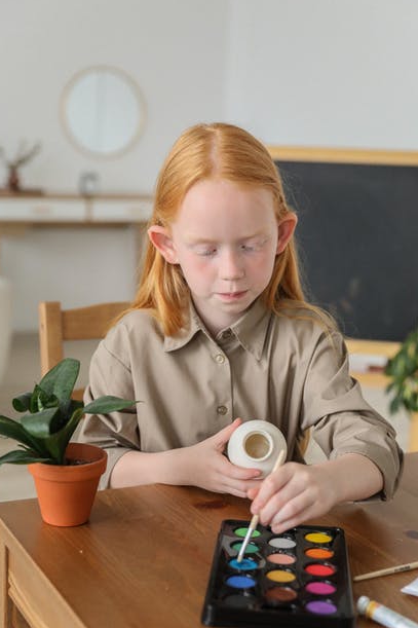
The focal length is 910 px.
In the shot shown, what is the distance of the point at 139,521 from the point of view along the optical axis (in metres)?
1.11

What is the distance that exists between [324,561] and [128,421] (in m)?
0.49

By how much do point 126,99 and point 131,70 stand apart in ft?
0.60

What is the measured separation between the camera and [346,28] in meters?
4.99

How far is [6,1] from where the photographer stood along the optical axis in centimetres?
539

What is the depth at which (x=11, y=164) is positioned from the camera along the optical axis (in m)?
5.36

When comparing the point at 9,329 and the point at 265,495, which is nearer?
the point at 265,495

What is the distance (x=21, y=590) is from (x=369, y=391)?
365 centimetres

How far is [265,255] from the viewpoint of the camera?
1240 mm

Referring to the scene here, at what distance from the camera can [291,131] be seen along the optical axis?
522cm

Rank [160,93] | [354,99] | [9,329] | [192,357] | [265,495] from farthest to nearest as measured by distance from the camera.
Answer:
1. [160,93]
2. [354,99]
3. [9,329]
4. [192,357]
5. [265,495]

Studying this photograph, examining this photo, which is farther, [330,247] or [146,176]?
[146,176]

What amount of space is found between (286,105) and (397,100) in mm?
702

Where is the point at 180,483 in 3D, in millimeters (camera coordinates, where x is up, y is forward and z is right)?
(-231, 1237, -39)

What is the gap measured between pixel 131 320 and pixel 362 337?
3.15 m

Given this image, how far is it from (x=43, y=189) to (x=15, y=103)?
1.74 feet

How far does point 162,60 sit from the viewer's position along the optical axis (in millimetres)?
5899

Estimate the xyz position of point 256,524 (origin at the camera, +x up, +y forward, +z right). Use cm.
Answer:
(-24, 103, 5)

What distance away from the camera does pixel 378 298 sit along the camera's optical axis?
439 centimetres

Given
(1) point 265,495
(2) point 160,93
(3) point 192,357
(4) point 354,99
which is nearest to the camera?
(1) point 265,495

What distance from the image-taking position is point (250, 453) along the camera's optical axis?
1.13 m

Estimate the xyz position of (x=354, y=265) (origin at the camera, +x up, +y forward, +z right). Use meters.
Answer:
(0.23, 4.42, 0.71)

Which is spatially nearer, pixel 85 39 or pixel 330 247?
pixel 330 247
